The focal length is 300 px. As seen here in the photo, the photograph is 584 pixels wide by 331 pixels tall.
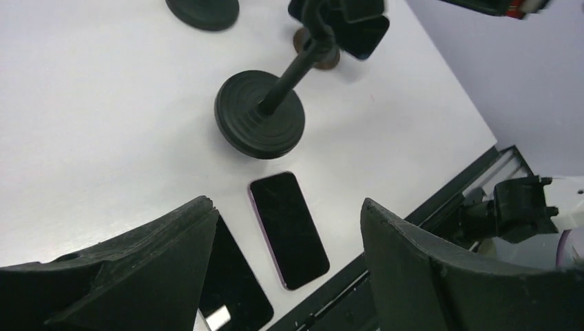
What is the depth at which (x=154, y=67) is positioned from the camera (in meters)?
0.394

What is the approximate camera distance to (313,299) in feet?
1.256

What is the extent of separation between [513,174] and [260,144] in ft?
2.121

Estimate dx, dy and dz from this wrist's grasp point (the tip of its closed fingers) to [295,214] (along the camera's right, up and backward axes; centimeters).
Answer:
(0.3, -4.5, -25.3)

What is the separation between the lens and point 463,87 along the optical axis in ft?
2.462

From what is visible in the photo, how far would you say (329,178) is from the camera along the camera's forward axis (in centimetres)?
45.5

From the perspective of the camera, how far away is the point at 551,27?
23.24 inches

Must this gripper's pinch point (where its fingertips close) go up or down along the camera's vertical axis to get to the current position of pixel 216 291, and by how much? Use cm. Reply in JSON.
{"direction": "down", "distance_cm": 11.9}

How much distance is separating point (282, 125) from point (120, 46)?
239 millimetres

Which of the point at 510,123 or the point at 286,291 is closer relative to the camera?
the point at 286,291

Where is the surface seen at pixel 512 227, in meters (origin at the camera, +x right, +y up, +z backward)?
(0.319, -0.087, -0.437)

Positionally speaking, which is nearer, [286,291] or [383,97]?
[286,291]

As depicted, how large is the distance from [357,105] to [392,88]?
0.114m

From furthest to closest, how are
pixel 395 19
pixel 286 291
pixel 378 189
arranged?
1. pixel 395 19
2. pixel 378 189
3. pixel 286 291

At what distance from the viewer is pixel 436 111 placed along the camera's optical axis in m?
0.636

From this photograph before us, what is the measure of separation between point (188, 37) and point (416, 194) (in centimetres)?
44.8

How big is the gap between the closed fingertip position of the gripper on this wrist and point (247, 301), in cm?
23.9

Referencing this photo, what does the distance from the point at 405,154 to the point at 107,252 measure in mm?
533

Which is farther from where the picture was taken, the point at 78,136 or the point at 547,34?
the point at 547,34

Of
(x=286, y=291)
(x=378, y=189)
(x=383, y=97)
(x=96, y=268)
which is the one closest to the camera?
(x=96, y=268)

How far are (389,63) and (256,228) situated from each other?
1.482ft

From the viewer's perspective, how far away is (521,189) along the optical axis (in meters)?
0.436

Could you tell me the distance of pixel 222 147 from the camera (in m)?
0.398

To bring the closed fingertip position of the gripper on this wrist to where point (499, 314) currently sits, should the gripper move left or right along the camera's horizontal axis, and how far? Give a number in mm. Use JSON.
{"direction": "right", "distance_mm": 39}

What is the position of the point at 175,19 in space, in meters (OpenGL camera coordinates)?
(-0.176, 0.218, -0.432)

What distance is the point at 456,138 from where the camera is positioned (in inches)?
24.96

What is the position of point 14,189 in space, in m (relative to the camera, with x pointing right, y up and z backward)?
(-0.276, -0.021, -0.289)
